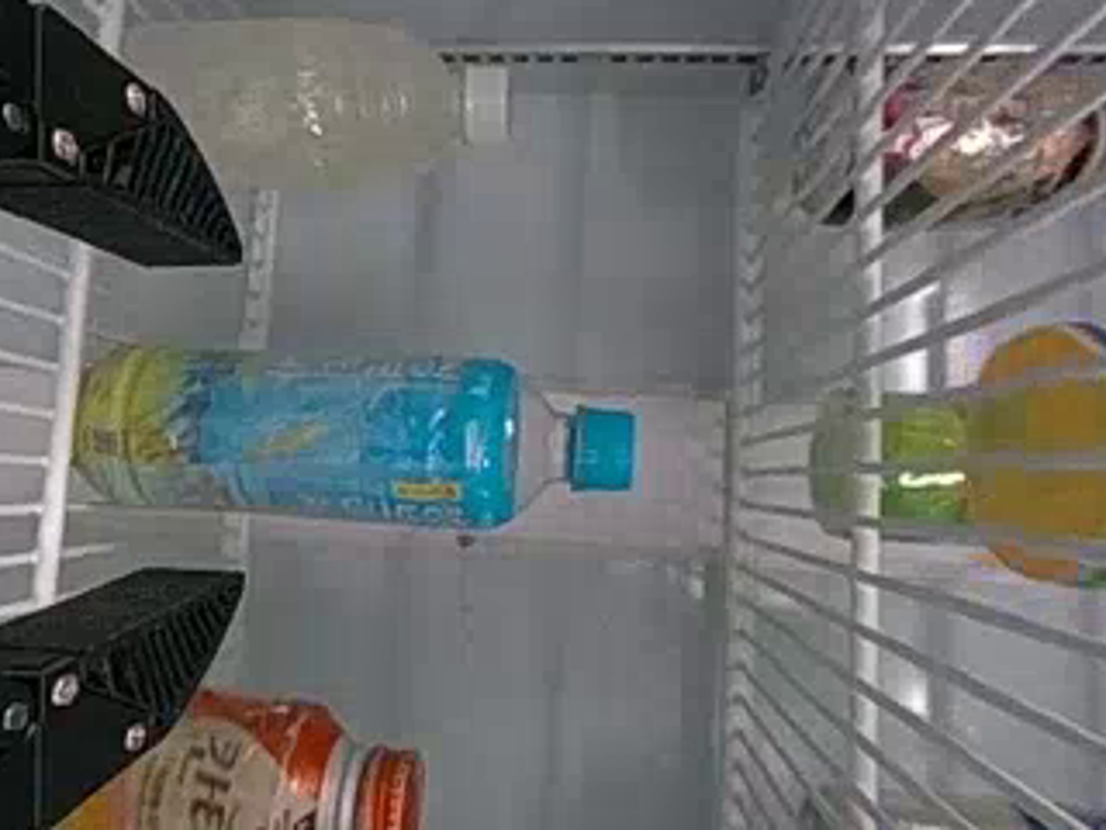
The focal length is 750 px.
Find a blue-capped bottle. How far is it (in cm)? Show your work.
Position in the image: (419, 440)
Edge pixels: (79, 421), (631, 453)
Size in pixels = sqrt((631 - 79)^2 + (453 - 421)^2) = 553 px
Physical size ≈ 19.9 cm
Depth = focal length * physical size / size in pixels = 750 * 19.9 / 553 = 27.0 cm
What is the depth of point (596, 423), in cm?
27.1
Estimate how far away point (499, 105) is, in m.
0.296
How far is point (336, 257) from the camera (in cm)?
46.0
